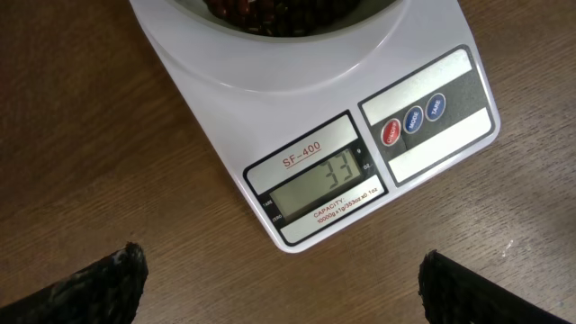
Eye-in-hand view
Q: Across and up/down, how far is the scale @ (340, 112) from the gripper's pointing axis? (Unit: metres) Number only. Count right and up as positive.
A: (+0.029, +0.027)
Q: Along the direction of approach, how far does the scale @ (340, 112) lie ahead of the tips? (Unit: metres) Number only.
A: 0.085
